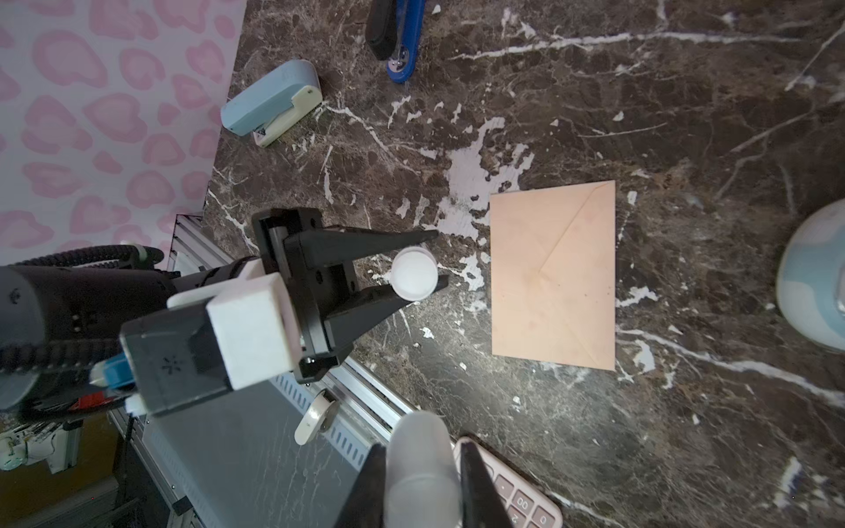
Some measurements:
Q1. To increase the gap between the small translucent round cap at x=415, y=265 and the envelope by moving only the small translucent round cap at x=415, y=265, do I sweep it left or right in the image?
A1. Left

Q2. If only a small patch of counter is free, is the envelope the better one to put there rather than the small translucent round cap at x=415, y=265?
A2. No

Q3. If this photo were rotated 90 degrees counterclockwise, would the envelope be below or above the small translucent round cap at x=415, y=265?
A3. Above

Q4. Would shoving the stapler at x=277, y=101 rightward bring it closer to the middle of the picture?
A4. Yes

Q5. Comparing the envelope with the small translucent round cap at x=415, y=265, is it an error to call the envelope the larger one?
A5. No

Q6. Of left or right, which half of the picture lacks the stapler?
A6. Right

